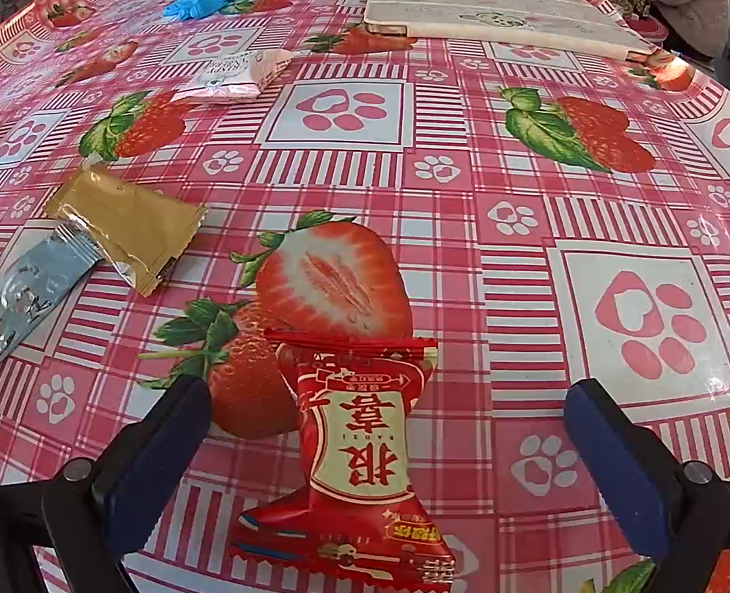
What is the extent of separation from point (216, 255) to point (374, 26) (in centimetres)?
22.5

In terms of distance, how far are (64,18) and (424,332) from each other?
0.72 metres

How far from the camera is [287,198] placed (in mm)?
165

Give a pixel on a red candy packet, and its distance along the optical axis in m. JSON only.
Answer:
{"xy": [355, 463], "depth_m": 0.077}

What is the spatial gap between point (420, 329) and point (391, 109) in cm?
12.8

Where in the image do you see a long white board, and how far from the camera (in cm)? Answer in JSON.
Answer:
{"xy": [492, 18], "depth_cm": 27.0}

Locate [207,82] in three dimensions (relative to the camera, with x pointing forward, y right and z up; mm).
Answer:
(197, -88, 114)

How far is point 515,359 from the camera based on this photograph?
12.0 cm

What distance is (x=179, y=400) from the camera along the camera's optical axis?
91 millimetres

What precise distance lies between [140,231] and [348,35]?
0.742ft

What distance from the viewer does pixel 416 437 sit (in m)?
0.11

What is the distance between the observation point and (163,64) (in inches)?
10.50

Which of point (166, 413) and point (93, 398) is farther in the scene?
point (93, 398)

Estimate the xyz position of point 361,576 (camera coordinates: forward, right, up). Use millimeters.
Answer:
(74, -2, -58)

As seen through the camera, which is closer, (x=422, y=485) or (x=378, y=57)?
(x=422, y=485)

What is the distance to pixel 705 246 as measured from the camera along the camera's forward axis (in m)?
0.14

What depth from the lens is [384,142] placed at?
0.18 meters

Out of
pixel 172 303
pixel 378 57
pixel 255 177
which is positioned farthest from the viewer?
pixel 378 57

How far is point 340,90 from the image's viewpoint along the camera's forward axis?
0.704 feet
